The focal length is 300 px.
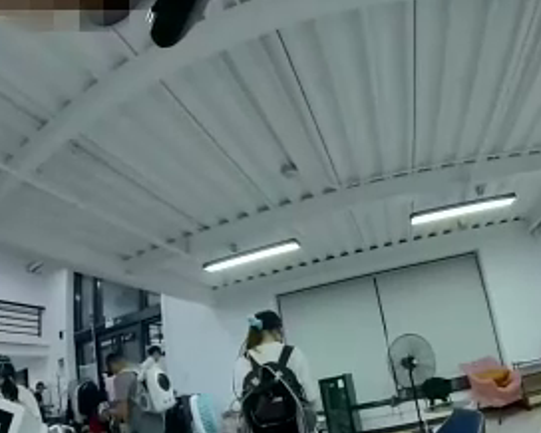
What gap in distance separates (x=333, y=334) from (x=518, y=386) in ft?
9.212

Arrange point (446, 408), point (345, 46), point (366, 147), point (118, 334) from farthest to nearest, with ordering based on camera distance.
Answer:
point (118, 334)
point (446, 408)
point (366, 147)
point (345, 46)

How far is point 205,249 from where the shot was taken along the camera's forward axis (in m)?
3.572

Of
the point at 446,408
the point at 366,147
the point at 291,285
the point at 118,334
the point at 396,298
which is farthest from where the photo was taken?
the point at 118,334

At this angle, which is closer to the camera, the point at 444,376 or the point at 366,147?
the point at 366,147

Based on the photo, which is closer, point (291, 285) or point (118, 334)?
point (291, 285)

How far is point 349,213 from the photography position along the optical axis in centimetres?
357.0

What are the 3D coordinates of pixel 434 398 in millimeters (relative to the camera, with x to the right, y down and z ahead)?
(2198, 2476, 3191)

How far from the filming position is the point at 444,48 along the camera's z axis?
5.590ft

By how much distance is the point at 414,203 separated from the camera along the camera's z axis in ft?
11.132

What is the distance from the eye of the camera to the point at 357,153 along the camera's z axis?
263.2cm

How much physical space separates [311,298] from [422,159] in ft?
8.975

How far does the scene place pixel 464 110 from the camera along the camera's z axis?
6.929 ft

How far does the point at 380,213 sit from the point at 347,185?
831 mm

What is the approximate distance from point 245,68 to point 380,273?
3397 mm

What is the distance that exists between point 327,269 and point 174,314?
9.202ft

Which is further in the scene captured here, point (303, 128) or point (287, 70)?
point (303, 128)

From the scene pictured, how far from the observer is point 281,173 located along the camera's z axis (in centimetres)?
285.7

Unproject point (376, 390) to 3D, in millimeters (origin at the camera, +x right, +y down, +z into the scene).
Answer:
(1460, 2522, 3699)

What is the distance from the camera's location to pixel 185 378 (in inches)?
186.66

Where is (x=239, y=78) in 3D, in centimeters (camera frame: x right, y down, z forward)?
(-21.5, -84.9, 198.3)

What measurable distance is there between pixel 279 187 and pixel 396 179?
3.739 feet

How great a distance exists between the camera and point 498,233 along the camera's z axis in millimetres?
3732
